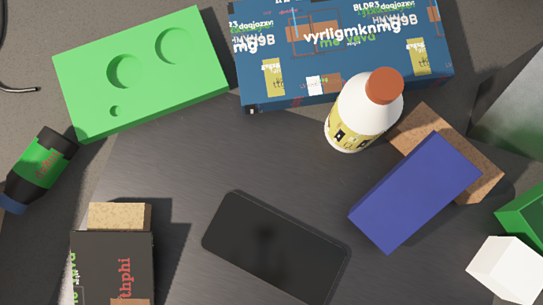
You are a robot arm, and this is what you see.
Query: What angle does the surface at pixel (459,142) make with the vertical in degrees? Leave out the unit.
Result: 90
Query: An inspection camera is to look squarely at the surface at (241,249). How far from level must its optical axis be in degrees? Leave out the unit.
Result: 90
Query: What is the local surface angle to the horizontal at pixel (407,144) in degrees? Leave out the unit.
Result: 90
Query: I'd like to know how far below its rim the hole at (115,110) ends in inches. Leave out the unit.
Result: 0.2
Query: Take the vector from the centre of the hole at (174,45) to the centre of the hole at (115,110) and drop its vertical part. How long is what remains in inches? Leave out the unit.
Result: 4.2
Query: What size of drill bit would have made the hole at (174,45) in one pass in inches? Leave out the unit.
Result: 1.9
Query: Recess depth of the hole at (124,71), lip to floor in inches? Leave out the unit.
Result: 0.4
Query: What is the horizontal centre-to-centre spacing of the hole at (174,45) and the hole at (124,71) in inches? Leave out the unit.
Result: 2.7
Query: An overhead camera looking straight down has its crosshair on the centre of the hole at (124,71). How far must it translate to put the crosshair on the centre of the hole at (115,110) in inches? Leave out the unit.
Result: 2.0
